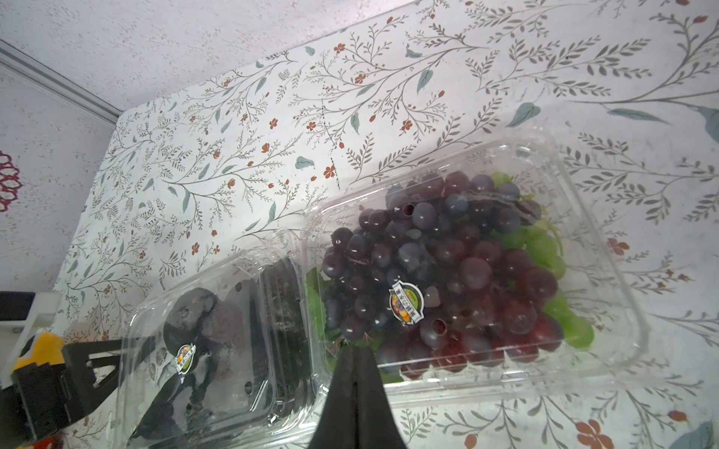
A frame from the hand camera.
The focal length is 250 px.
Please compute the straight-line distance between the point at 409,147 and the point at 348,264. Answer in inches. A rough figure will do. 6 inches.
What's the z-distance of the point at 404,269 from the camera in inches? A rough figure will do. 7 inches.
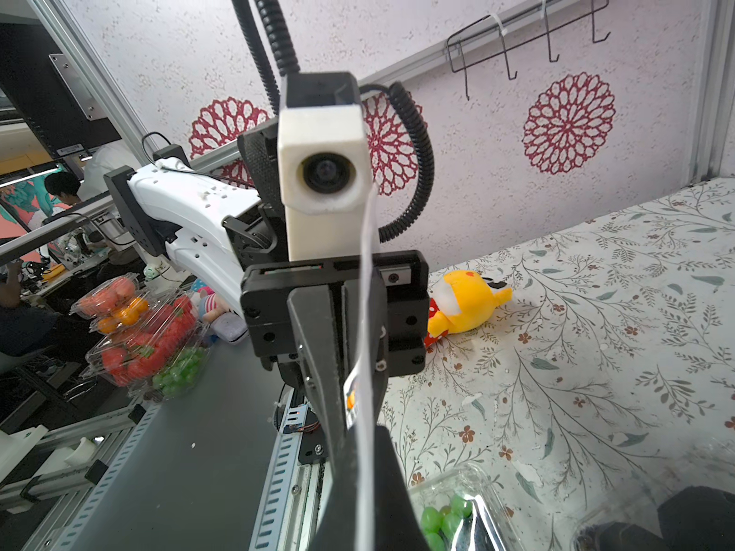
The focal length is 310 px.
Please compute the straight-line distance between the point at 38,522 and the point at 124,466. Answer in inches. A rough figure will do. 7 inches.
What's the z-distance of the point at 601,298 from the camera in inches? A rough figure will do. 18 inches.
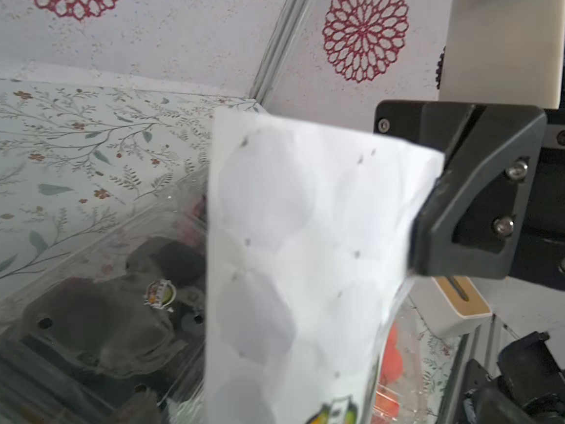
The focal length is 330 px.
Please compute the straight-line distance between the point at 4,383 and the point at 266,1. Answer in inches. A rough figure will do. 31 inches.
What's the z-distance of the point at 511,174 from the camera in inches? A rough figure will do. 4 inches.
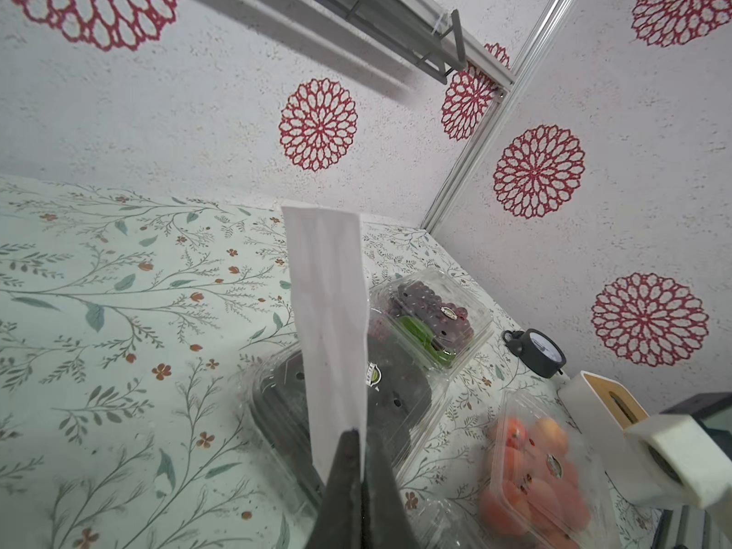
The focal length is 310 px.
Please compute the straight-line distance between the point at 231,317 and the point at 530,437. Answer in inches. A rough figure will do. 15 inches.
What's the z-distance of the point at 78,347 from the camera in inches? A rough figure will do. 11 inches.
